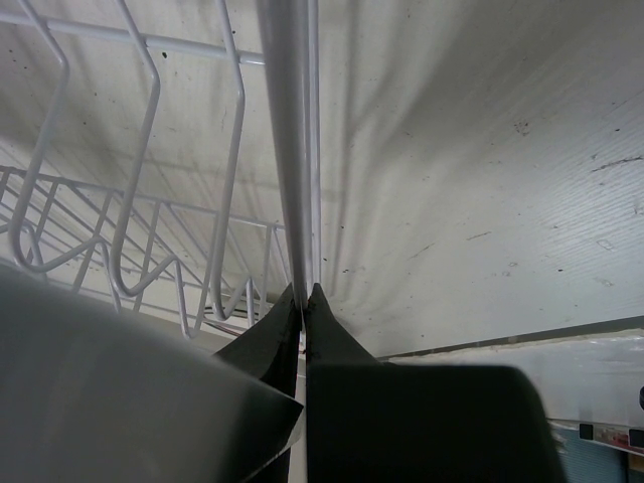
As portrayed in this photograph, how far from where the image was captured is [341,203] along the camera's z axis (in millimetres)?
218

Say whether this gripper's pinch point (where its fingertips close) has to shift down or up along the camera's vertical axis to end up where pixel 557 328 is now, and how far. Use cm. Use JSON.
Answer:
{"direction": "down", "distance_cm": 5.0}

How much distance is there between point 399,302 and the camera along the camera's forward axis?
0.356 m

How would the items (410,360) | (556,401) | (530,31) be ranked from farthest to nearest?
(556,401) → (410,360) → (530,31)

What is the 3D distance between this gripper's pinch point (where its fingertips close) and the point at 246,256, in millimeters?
194

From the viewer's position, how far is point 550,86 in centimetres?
12.0

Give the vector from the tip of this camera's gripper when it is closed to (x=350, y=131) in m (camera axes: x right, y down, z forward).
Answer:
(0.018, -0.064, 0.012)

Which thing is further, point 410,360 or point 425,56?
point 410,360

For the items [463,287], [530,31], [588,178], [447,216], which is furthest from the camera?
[463,287]

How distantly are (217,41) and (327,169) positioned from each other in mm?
76

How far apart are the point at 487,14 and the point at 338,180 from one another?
0.339 feet

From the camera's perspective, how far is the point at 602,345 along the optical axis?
30.9cm

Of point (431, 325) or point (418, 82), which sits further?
point (431, 325)

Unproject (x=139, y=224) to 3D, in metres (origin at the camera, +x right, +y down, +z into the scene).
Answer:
(-0.151, -0.019, 0.325)

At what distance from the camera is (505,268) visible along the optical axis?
0.794 ft

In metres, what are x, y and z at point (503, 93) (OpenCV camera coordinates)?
(0.059, -0.050, 0.127)

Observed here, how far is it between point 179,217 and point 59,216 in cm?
14.3

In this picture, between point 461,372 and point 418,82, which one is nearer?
point 461,372

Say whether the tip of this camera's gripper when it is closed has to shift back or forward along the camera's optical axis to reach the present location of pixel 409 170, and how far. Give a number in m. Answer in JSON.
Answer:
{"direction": "forward", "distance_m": 0.027}

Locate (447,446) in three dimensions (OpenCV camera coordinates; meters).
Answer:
(0.009, 0.015, 0.029)

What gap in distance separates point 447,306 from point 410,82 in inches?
9.48

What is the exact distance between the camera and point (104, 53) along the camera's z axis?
0.153 m

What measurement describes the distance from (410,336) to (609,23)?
402 millimetres

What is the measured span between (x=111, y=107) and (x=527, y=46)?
0.577 feet

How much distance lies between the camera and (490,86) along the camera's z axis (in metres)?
0.125

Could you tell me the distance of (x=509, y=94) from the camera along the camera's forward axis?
12.6 centimetres

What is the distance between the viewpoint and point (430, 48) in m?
0.119
